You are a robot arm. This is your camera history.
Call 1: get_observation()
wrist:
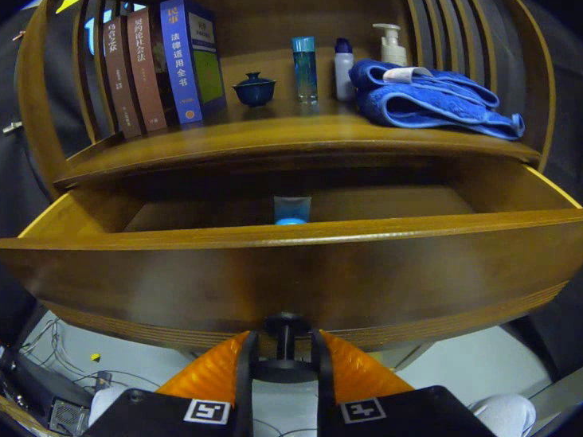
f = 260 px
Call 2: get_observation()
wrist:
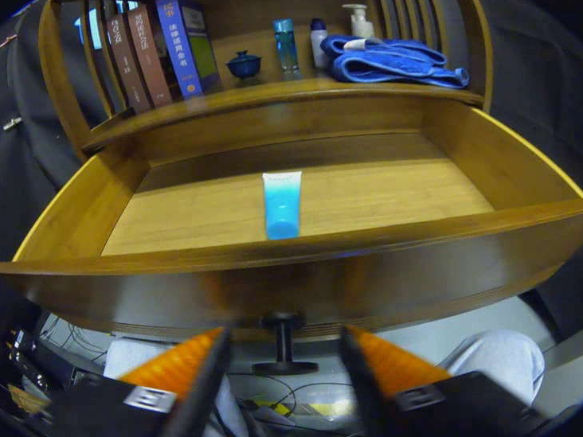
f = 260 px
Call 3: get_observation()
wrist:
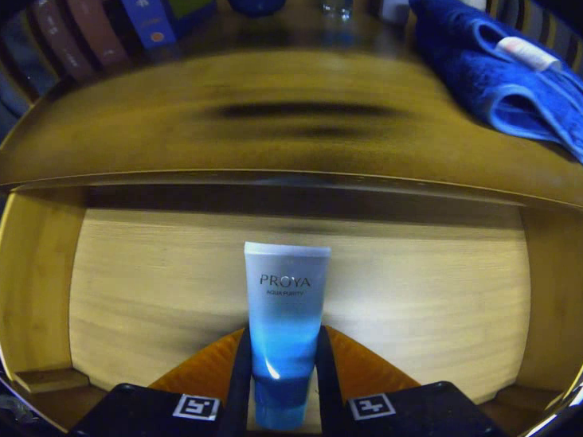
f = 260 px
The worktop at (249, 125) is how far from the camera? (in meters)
0.136 meters

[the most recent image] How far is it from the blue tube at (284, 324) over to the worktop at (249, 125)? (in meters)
0.120 meters

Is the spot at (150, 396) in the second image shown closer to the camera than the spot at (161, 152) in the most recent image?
yes

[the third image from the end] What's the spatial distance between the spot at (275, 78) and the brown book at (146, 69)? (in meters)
0.256 meters

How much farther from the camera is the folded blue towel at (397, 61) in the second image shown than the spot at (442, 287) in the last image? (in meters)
0.052 meters

